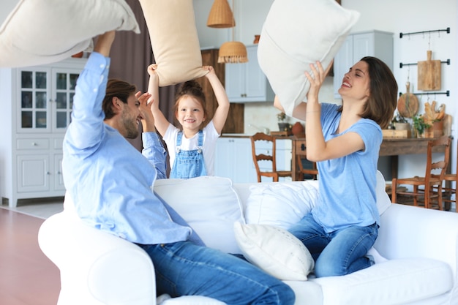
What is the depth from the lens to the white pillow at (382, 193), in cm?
295.3
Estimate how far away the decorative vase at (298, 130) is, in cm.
778.9
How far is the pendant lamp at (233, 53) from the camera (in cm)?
655.5
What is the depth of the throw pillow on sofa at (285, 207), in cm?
285.4
